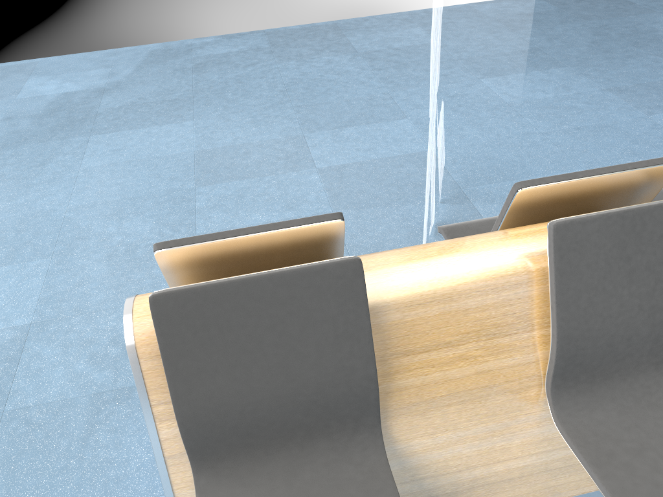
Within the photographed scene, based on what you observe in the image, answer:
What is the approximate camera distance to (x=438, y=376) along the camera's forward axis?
4.99 ft

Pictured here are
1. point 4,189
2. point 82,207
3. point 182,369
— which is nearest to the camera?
point 182,369

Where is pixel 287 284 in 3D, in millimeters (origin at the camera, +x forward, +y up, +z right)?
(1316, -82, -102)

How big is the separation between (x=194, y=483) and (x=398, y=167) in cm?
240

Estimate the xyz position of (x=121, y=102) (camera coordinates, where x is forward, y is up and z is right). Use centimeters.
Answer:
(459, 117, -168)

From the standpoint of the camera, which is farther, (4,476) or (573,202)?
(4,476)

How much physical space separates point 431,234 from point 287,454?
1664 millimetres

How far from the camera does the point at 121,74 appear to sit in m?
5.11

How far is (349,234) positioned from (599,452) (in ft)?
5.59

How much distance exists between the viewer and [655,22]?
5.26 meters

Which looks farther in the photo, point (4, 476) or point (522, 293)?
point (4, 476)

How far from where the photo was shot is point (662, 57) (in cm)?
457

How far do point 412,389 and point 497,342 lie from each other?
0.26 metres

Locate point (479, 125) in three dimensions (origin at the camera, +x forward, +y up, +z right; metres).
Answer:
(3.83, 0.82, 0.99)

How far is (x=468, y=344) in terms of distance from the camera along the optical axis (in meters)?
1.51

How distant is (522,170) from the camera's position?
333 cm

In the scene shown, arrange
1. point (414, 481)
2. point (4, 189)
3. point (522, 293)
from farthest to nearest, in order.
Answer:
point (4, 189) > point (414, 481) > point (522, 293)

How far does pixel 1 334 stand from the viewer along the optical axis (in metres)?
2.52

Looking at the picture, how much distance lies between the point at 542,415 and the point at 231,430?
0.87 metres

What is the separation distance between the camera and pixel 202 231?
305 cm

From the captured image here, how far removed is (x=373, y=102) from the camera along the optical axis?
4252 mm

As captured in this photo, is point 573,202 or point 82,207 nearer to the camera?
point 573,202

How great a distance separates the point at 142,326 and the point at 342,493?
0.64 meters
